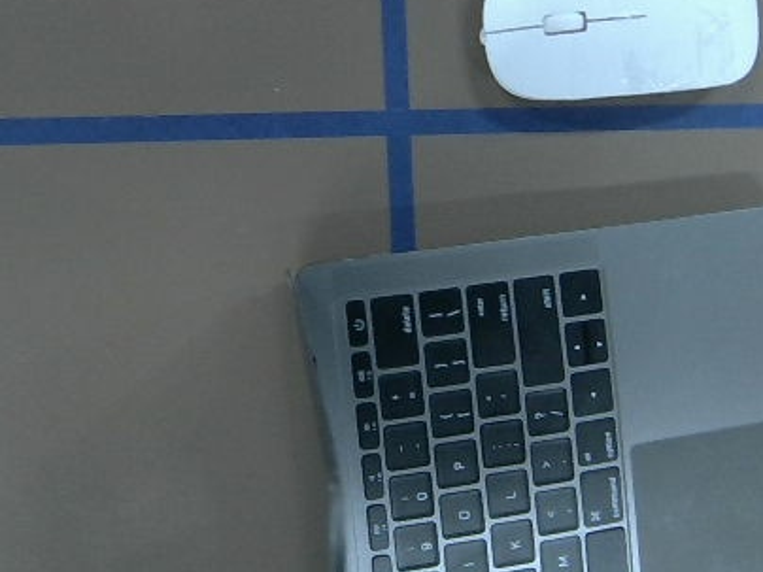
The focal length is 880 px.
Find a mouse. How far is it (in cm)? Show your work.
Position in the image: (616, 17)
Endpoints: (481, 30), (758, 8)
Size in the image = sqrt((758 - 481)^2 + (30 - 8)^2) = 278 px
Real size ≈ 11.0 cm
Distance from the camera = focal length * real size / size in the image = 880 * 11.0 / 278 = 34.8 cm
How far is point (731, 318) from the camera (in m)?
0.34
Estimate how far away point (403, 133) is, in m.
0.34
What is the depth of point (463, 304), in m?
0.32
